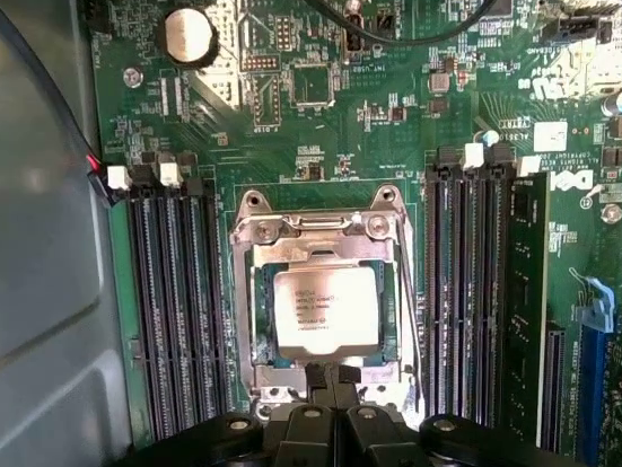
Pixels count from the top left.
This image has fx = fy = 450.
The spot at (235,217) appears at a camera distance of 7.4 inches.
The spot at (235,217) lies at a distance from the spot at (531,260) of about 4.6 inches.
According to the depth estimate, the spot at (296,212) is 7.3 inches from the camera.
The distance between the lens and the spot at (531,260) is 6.5 inches.
